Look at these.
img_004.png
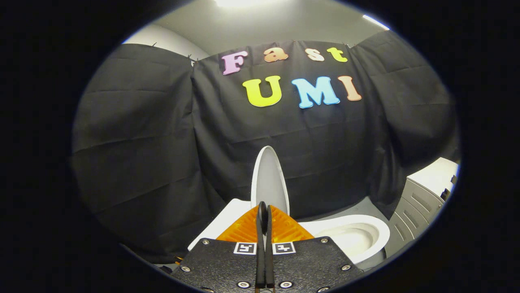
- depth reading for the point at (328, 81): 35.0 inches
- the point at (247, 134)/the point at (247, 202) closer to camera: the point at (247, 202)
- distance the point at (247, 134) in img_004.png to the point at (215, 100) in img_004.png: 16.5 inches
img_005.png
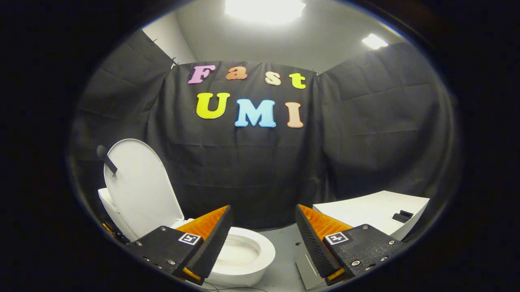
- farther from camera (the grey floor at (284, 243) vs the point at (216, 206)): the point at (216, 206)
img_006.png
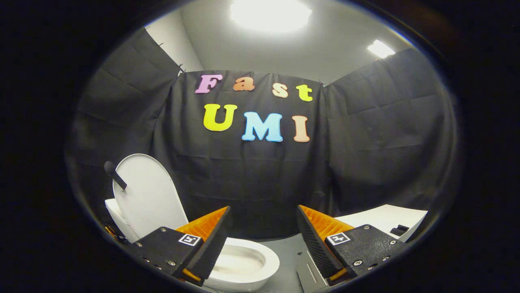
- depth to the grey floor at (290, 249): 34.0 inches
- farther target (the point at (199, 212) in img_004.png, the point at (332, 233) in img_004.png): the point at (199, 212) in img_004.png
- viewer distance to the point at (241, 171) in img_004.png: 41.3 inches
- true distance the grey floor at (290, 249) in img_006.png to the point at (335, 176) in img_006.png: 34.1 inches
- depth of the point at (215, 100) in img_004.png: 37.5 inches
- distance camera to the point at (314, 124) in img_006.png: 48.5 inches
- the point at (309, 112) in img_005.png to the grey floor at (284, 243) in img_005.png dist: 54.9 inches
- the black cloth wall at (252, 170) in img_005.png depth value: 43.5 inches
